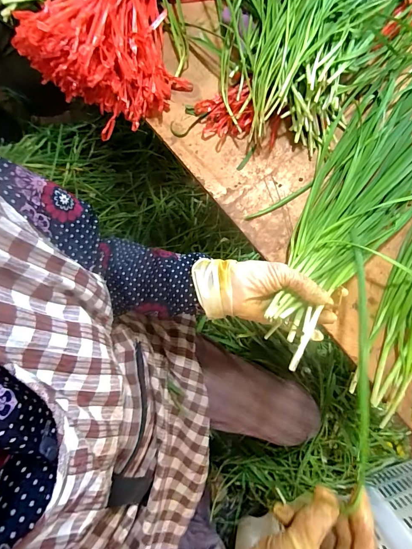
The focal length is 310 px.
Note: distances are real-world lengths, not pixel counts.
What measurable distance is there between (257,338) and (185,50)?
52.1cm

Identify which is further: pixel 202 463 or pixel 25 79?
pixel 25 79

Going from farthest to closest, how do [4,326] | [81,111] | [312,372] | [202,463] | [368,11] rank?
1. [81,111]
2. [312,372]
3. [202,463]
4. [368,11]
5. [4,326]

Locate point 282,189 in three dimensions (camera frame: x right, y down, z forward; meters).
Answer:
(0.107, -0.120, 0.404)

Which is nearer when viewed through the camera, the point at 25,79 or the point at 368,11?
the point at 368,11

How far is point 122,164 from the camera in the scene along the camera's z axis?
96.5cm

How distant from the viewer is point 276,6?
36.4cm

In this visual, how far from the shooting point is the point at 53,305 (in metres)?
0.25

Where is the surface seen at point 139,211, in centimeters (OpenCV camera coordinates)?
(-20.3, -20.9, 98.4)

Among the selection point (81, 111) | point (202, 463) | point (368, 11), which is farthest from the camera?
point (81, 111)

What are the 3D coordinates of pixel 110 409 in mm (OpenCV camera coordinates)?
(-81, 116, 295)

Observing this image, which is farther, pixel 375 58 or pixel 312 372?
pixel 312 372

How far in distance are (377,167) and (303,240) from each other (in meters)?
0.15

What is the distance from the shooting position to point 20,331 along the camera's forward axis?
21.4 centimetres

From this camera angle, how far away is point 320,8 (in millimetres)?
337

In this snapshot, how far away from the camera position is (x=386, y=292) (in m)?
0.37

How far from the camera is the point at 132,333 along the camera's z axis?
0.44 meters

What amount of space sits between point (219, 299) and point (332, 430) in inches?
16.59

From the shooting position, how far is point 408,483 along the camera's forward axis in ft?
2.15

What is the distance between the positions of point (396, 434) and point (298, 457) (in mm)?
257

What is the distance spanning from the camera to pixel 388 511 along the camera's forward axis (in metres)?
0.60

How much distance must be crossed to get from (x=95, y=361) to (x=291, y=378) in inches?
16.37

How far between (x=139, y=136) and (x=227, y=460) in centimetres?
96.9
